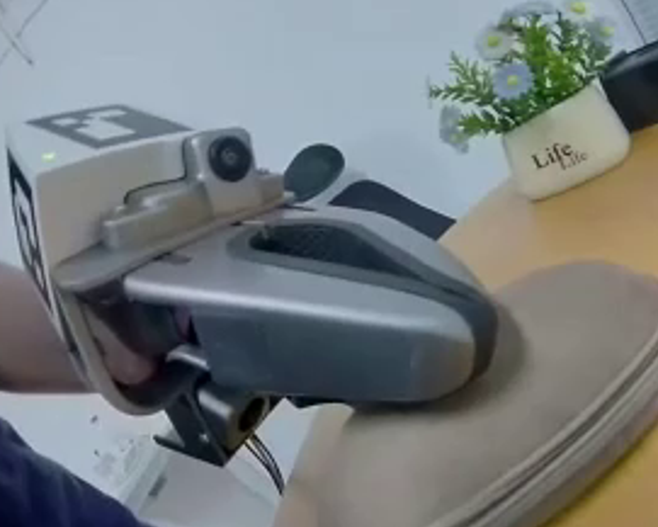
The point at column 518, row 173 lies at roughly 36.3 centimetres from the camera.
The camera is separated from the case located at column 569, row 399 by 8.9 centimetres.
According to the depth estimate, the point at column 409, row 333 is 7.7 centimetres from the camera.
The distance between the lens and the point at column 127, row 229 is 12.3 centimetres.
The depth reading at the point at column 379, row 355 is 8.0 centimetres.
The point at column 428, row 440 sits 9.7 centimetres from the camera.
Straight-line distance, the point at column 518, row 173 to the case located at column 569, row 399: 33.1 centimetres.
